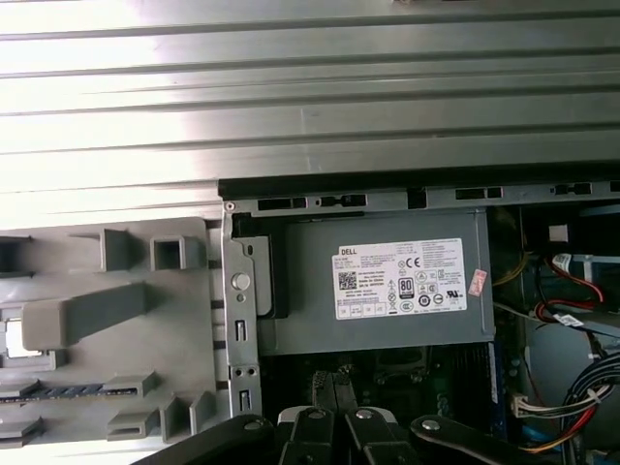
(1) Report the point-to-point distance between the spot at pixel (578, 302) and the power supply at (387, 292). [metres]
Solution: Close to 0.198 meters.
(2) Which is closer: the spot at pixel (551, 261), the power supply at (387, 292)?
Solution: I'd say the power supply at (387, 292).
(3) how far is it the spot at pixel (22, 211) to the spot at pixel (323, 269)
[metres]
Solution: They're about 0.337 meters apart.
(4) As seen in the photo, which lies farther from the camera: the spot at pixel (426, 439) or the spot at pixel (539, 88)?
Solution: It would be the spot at pixel (539, 88).
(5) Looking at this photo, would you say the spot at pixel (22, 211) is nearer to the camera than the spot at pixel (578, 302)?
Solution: No.
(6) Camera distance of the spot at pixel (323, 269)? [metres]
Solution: Its depth is about 0.225 meters.
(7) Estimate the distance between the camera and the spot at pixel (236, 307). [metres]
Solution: About 0.210 meters.
